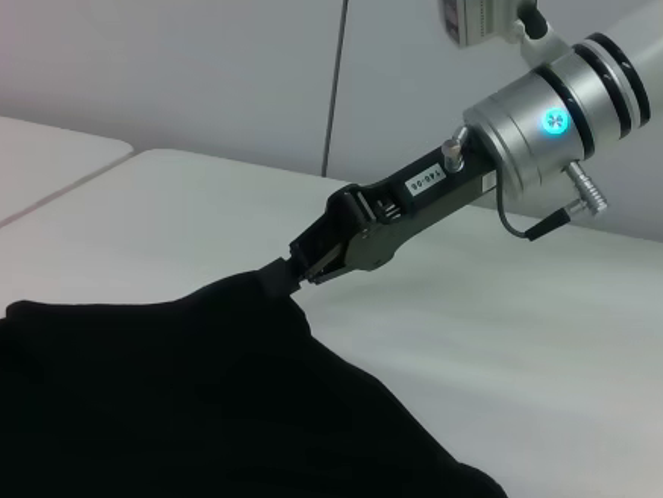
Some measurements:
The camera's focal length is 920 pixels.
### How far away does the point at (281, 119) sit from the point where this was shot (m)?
roughly 0.835 m

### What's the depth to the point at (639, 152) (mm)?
roughly 779 mm

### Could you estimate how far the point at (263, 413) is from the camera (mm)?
roughly 431 mm

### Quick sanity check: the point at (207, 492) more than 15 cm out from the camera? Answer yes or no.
yes

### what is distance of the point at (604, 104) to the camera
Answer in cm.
roughly 44.7 cm

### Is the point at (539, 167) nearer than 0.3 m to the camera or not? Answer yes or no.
no

